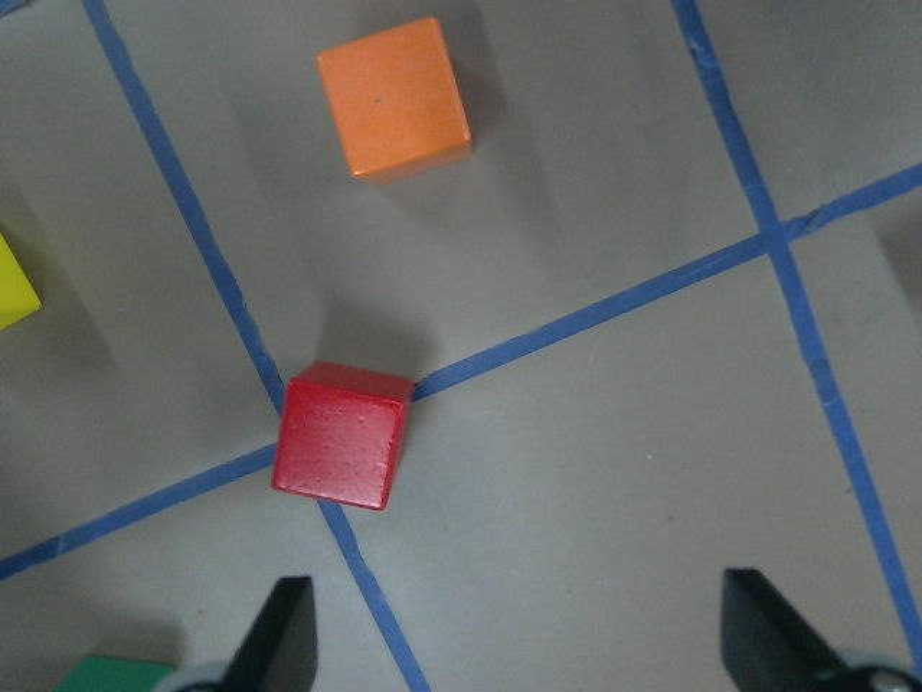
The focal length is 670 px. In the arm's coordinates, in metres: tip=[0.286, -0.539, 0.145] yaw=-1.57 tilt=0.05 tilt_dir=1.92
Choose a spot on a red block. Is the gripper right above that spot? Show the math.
Red block: pixel (343, 414)
Where the gripper would land: (504, 428)
Gap right in the image ≈ -0.067 m
Gap up in the image ≈ 0.018 m
Image right, in the arm's axes = (cos(yaw), sin(yaw)) = (cos(-1.57), sin(-1.57)) = (0.001, -1.000)
Image up, in the arm's axes = (-sin(yaw), cos(yaw)) = (1.000, 0.001)
Move = gap right × image right + gap up × image up = -0.067 × (0.001, -1.000) + 0.018 × (1.000, 0.001) = (0.018, 0.067) m
Target = tip + move = (0.286, -0.539) + (0.018, 0.067) = (0.304, -0.472) m
Length of the move = √(0.018² + 0.067²) = 0.069 m
Lined up (within 0.02 m)? 0.069 ≥ 0.02, so no
